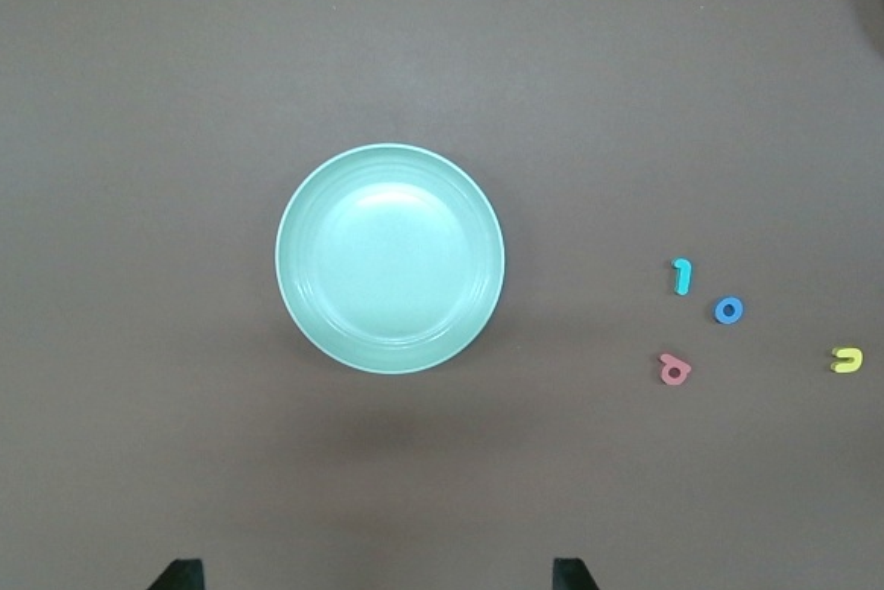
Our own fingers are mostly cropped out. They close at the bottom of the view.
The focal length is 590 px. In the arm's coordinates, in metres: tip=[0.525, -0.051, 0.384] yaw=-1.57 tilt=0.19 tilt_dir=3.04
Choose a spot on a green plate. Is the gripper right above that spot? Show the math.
Green plate: at (391, 247)
Where the gripper would land: (414, 300)
Gap right in the image ≈ -0.020 m
Gap up in the image ≈ 0.048 m
Image right, in the arm's axes = (cos(yaw), sin(yaw)) = (cos(-1.57), sin(-1.57)) = (0.001, -1.000)
Image up, in the arm's axes = (-sin(yaw), cos(yaw)) = (1.000, 0.001)
Move = gap right × image right + gap up × image up = -0.020 × (0.001, -1.000) + 0.048 × (1.000, 0.001) = (0.048, 0.020) m
Goal = tip + move = (0.525, -0.051) + (0.048, 0.020) = (0.573, -0.031) m
Length of the move = √(0.048² + 0.020²) = 0.052 m
Lined up (within 0.02 m)? 0.052 ≥ 0.02, so no
